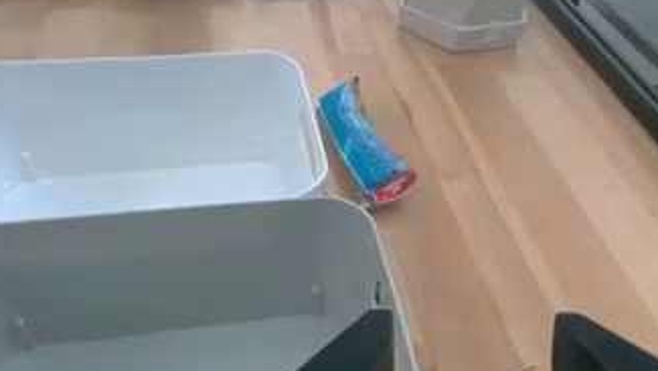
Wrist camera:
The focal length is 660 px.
[INFO] measured depth of the surface at column 507, row 345: 0.354 m
[INFO] farther from viewpoint the surface at column 1, row 341 vs the surface at column 549, row 82: the surface at column 549, row 82
[INFO] foreground pick, the surface at column 373, row 63 vs the surface at column 286, row 246: the surface at column 286, row 246
[INFO] measured distance the surface at column 525, row 282 to the surface at column 373, row 63: 0.277 m
[INFO] the surface at column 569, row 120 depth value: 0.532 m
[INFO] camera depth of the surface at column 525, row 282: 0.391 m
[INFO] direct distance the surface at column 286, row 246–the surface at column 507, row 345: 0.137 m
